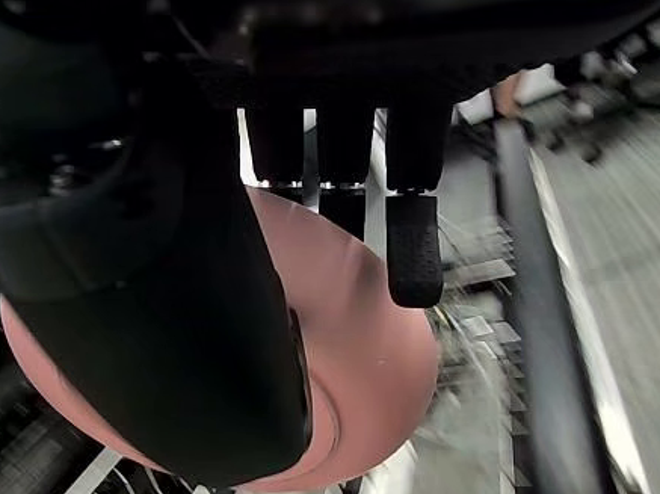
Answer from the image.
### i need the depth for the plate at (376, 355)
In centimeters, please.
Roughly 11.5cm from the viewpoint.

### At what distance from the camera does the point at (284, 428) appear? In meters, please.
Roughly 0.080m.

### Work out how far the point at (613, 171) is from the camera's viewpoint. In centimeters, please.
Approximately 150.7cm.

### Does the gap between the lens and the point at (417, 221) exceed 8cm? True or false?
true

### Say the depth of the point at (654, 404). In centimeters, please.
Its depth is about 75.1cm.

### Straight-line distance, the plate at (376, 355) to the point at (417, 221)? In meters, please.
approx 0.035m

